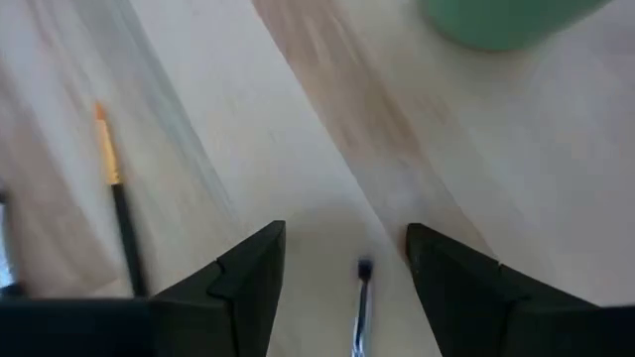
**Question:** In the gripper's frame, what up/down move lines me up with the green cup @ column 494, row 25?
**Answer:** Go 66 millimetres up.

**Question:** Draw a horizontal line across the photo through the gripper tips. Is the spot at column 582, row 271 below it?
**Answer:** Yes.

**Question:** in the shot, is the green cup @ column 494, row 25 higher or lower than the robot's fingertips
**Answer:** In the shot, the green cup @ column 494, row 25 appears higher than the robot's fingertips.

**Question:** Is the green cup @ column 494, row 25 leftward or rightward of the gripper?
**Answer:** Going by the photo, right.

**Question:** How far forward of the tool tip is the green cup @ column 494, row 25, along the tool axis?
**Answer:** Looks like 18 millimetres.

